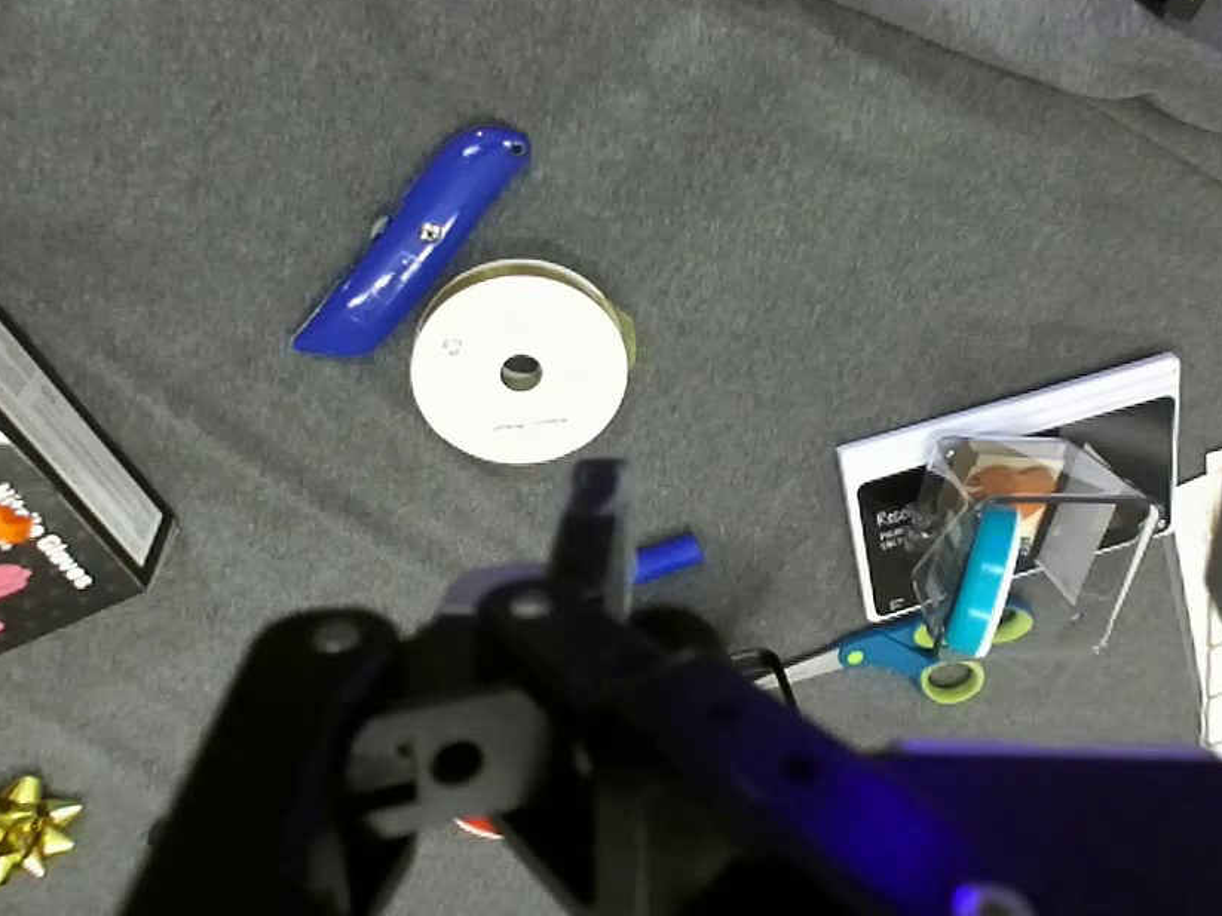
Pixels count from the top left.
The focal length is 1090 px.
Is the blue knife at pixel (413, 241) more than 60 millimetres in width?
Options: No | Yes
No
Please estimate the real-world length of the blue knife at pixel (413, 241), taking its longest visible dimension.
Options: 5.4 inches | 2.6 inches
5.4 inches
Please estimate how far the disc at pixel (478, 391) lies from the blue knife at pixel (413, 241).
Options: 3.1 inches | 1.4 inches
3.1 inches
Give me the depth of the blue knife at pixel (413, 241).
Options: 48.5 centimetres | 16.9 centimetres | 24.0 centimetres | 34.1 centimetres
48.5 centimetres
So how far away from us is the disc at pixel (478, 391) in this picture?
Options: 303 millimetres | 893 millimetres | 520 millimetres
520 millimetres
